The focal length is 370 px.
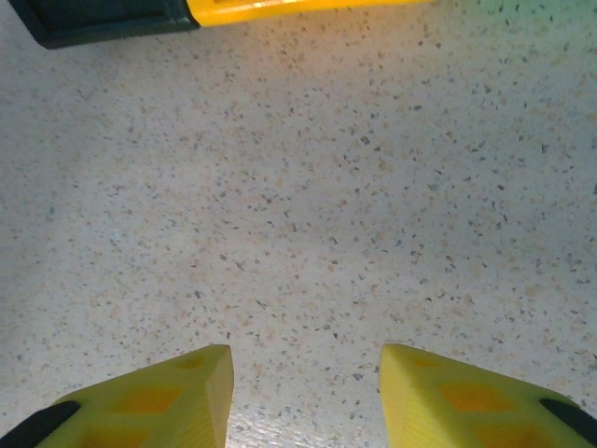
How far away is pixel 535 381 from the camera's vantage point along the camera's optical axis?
147mm

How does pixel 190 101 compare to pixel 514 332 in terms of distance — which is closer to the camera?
pixel 514 332

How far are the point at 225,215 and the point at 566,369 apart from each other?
0.565 ft

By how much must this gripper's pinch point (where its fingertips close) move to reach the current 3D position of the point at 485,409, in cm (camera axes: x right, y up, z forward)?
(3.3, 0.1, -2.6)

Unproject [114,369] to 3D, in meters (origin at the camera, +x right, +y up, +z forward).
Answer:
(-0.115, -0.087, 0.223)

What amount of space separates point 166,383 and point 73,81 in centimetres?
27.1

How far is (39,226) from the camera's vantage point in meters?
0.259

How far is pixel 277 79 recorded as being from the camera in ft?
0.661

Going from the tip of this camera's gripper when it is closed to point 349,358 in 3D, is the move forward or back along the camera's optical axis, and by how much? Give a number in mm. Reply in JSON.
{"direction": "forward", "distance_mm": 81}

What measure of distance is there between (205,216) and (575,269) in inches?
7.03

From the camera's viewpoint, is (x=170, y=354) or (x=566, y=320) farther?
(x=170, y=354)

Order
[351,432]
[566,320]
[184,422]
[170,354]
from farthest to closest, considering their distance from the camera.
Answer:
[170,354] > [351,432] > [566,320] > [184,422]

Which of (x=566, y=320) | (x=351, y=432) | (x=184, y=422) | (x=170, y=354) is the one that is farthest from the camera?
(x=170, y=354)

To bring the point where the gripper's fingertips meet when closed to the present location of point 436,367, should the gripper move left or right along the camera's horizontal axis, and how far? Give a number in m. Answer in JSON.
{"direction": "right", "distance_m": 0.027}

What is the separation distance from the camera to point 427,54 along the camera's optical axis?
6.84 inches

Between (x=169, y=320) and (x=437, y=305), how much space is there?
14.7 cm

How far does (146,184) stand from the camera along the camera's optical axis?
227 mm

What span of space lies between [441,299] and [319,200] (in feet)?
0.244

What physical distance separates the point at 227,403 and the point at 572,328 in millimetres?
138

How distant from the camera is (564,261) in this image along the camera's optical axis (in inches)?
5.78

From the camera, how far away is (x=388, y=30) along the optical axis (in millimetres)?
182

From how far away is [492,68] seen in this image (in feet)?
0.535

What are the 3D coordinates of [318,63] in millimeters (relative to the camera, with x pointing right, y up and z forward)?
(10, 87, 194)

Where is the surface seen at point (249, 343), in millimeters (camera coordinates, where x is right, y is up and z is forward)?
(-27, -61, 193)

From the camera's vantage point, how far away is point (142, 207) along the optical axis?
0.227 meters

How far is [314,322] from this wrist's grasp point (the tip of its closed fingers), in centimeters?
9.0

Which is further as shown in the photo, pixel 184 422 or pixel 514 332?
pixel 514 332
